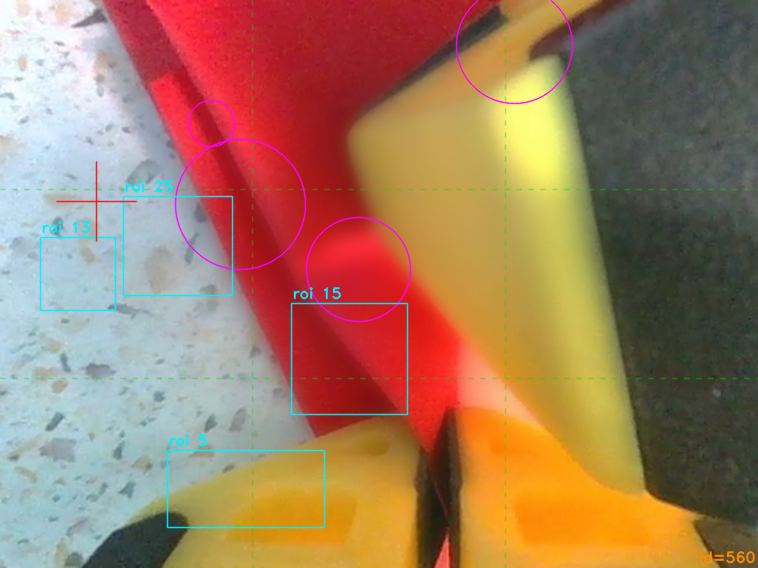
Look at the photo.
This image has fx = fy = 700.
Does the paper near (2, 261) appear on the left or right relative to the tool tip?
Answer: left
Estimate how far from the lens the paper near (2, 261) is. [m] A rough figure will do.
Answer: 0.07
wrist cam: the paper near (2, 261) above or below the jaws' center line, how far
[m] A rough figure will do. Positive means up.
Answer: +0.03
